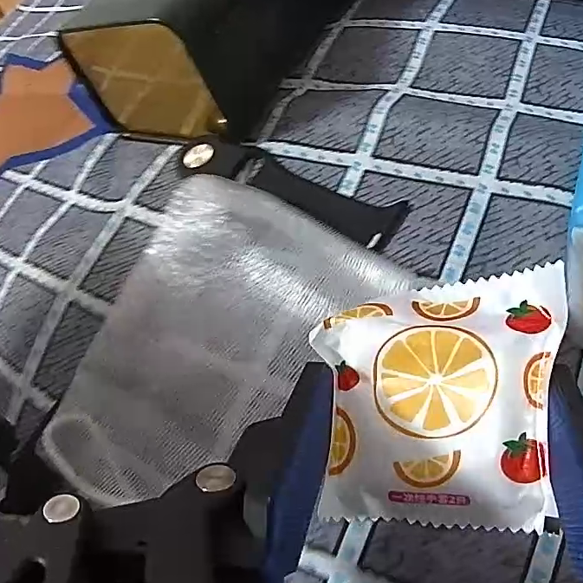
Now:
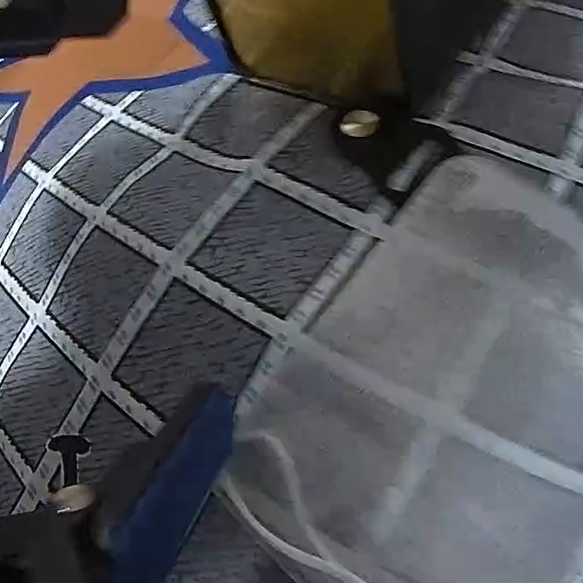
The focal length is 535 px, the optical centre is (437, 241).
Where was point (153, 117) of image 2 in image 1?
[56, 179]
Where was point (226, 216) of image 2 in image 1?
[106, 247]
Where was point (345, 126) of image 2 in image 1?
[187, 160]
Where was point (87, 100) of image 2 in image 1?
[6, 174]
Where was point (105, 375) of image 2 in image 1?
[26, 384]
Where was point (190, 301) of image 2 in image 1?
[81, 317]
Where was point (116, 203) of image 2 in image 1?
[31, 252]
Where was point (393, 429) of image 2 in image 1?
[220, 389]
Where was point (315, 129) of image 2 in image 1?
[169, 167]
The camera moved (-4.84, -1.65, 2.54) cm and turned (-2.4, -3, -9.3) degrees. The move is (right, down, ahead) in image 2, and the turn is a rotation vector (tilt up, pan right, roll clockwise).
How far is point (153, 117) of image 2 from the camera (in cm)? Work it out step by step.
Same point in image 1: (56, 179)
Lens distortion: too large to triangulate
Depth ≈ 17.9 cm
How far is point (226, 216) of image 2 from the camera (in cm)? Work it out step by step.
Same point in image 1: (106, 247)
Lens distortion: too large to triangulate
Depth ≈ 14.9 cm
